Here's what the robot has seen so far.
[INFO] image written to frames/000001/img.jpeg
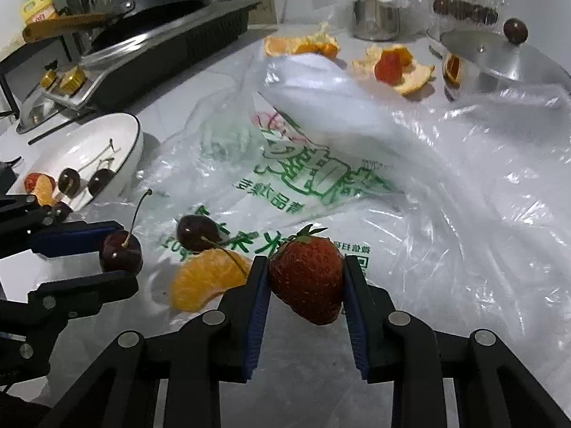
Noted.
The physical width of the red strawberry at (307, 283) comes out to 0.030 m.
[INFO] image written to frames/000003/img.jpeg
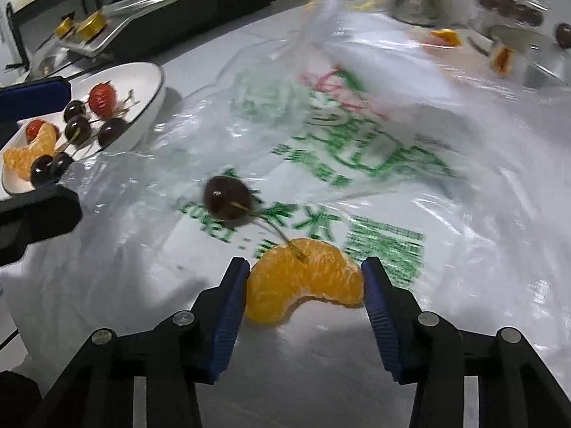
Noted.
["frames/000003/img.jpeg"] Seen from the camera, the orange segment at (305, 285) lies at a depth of 0.118 m.
